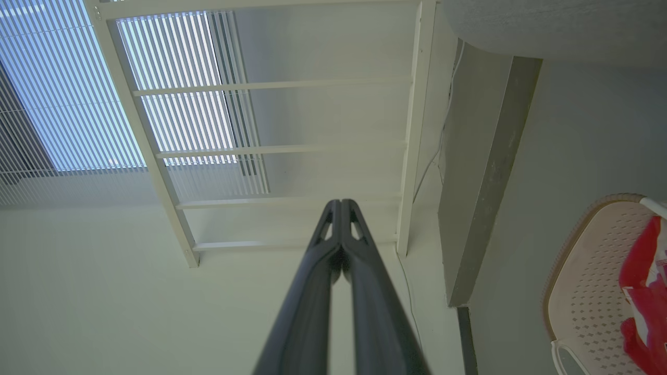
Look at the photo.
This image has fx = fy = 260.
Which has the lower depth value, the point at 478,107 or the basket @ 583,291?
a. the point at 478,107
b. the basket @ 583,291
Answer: b
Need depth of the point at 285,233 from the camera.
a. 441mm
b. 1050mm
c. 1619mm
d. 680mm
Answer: b
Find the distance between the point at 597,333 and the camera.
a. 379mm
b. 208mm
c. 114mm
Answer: a
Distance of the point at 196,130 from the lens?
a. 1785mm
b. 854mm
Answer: b
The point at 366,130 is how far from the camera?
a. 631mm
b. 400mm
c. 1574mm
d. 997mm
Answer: d
